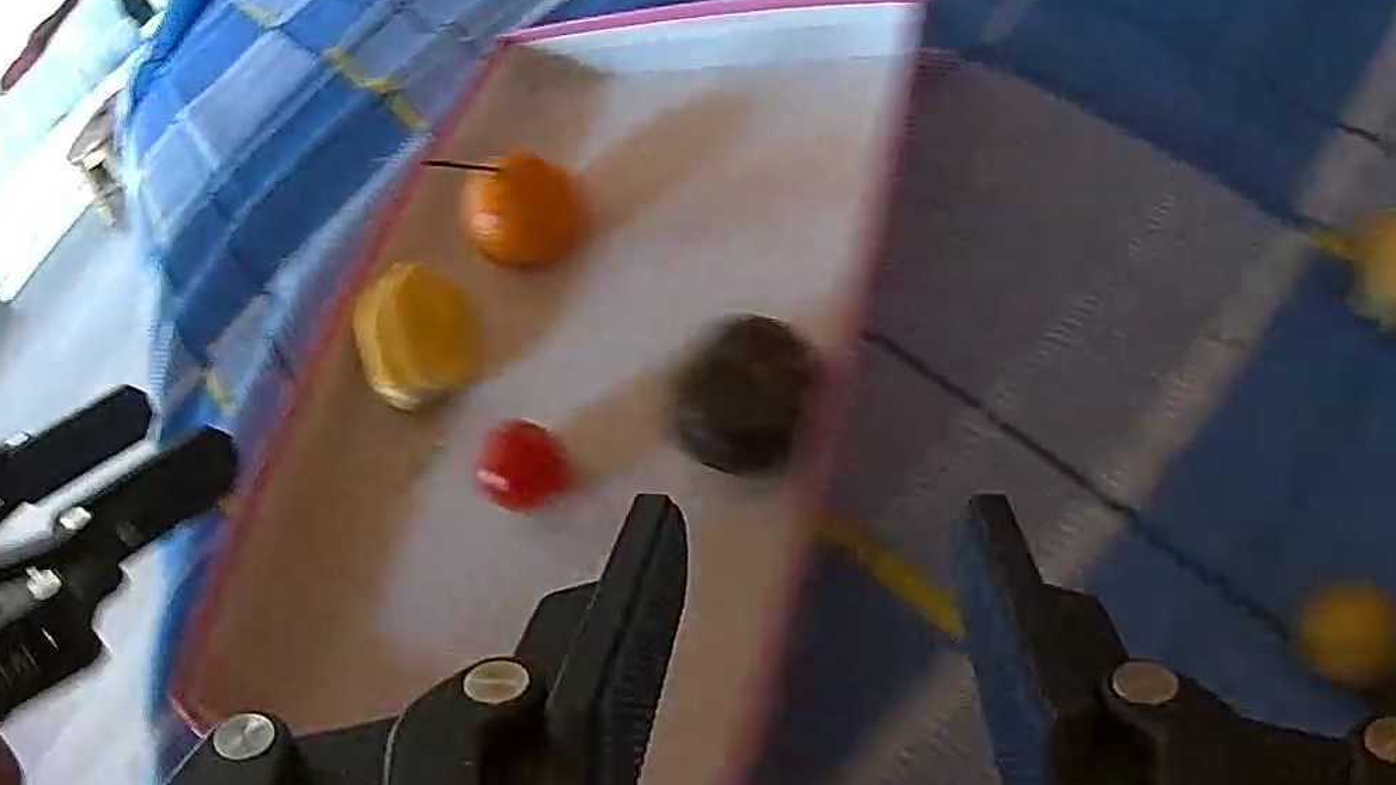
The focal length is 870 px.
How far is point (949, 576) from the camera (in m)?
0.199
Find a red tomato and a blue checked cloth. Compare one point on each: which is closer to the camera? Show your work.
Red tomato: at (520, 462), depth: about 22.2 cm
Blue checked cloth: at (1191, 55), depth: about 27.5 cm
Depths: 22.2 < 27.5
Closer: red tomato
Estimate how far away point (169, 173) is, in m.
0.462
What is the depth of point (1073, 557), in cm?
19.5
